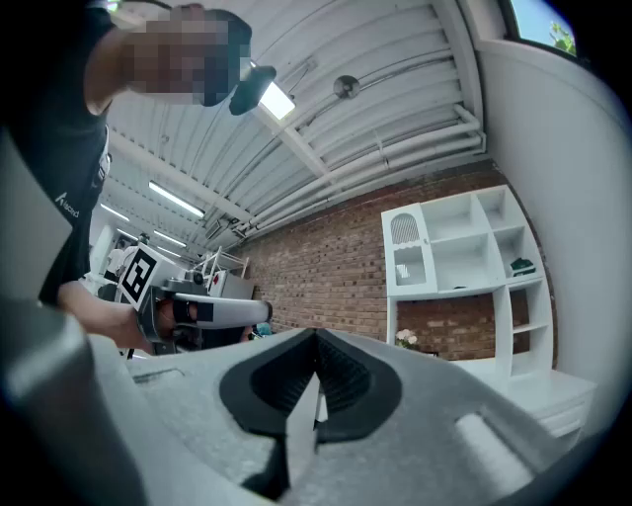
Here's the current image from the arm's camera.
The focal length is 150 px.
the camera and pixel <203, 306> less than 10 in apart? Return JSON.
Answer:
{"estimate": true}
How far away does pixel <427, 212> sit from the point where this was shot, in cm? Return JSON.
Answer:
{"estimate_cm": 105.4}
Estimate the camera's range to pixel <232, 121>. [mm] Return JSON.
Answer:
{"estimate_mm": 1415}
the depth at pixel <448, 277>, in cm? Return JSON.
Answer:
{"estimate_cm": 89.7}
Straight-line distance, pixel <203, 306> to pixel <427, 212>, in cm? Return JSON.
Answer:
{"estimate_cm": 143.7}
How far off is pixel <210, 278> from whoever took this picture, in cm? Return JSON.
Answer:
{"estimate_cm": 232.1}
